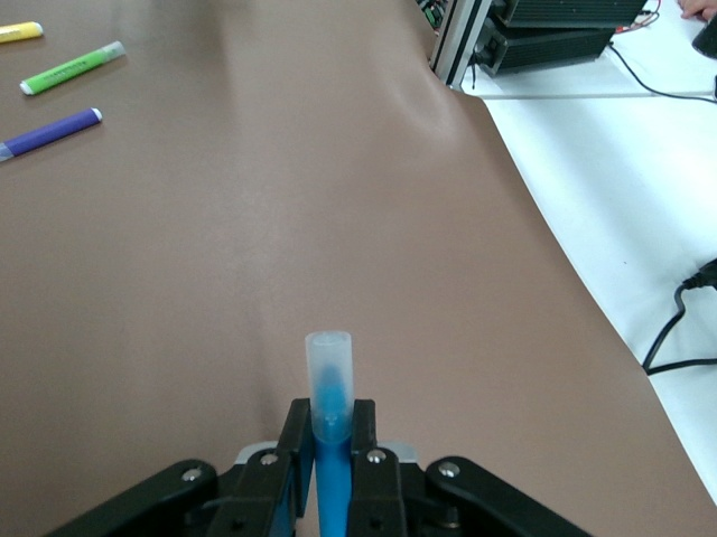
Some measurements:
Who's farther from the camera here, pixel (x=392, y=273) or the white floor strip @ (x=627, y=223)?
white floor strip @ (x=627, y=223)
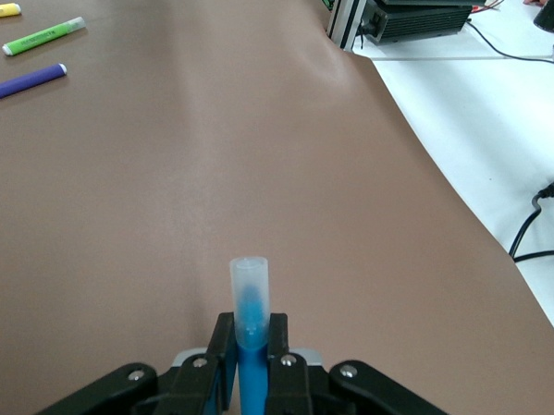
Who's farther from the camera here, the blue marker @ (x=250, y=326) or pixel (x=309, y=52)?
pixel (x=309, y=52)
